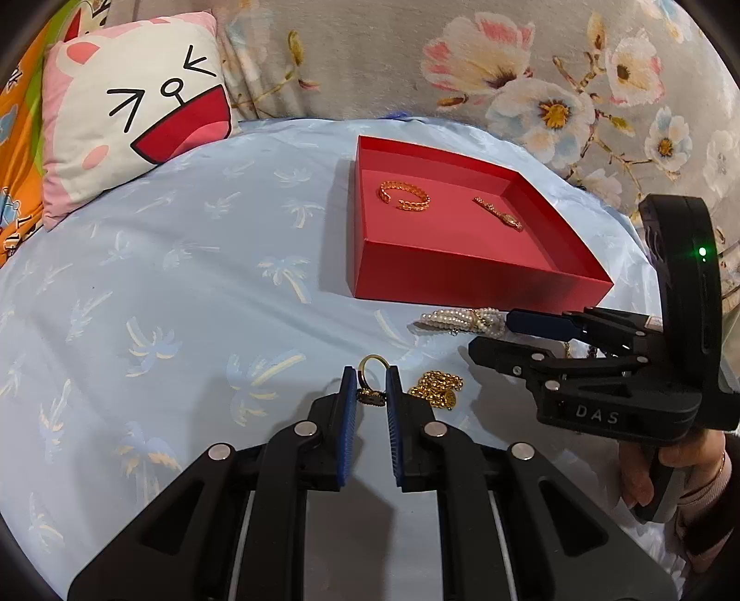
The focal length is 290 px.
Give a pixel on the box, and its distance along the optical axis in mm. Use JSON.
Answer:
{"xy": [463, 259], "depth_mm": 173}

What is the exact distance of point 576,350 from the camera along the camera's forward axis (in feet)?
0.66

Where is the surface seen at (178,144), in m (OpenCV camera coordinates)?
(-0.285, -0.231, 0.303)

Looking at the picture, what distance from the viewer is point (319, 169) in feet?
1.09

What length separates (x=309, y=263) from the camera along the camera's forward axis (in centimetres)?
21.5

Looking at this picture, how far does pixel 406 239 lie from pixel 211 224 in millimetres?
185

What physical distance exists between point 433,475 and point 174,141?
47.4 centimetres

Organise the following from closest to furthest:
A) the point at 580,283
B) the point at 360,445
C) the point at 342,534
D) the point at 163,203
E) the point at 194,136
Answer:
the point at 342,534, the point at 360,445, the point at 580,283, the point at 163,203, the point at 194,136

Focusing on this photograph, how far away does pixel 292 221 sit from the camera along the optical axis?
251mm

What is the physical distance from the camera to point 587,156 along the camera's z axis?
1.331 feet

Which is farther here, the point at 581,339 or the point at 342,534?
the point at 581,339

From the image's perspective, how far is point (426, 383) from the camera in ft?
0.52

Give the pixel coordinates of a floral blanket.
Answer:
[532,79]

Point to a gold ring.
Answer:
(373, 366)

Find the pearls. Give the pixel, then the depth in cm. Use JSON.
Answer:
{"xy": [458, 320], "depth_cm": 18.4}

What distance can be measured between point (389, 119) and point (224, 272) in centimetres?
43.7

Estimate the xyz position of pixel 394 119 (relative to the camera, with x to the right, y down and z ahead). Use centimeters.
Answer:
(4.5, -33.6, 44.8)

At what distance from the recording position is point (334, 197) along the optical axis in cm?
29.4

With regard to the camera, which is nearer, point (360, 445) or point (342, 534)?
point (342, 534)

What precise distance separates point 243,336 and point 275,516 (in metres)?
0.13

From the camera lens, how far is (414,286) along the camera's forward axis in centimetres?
19.0
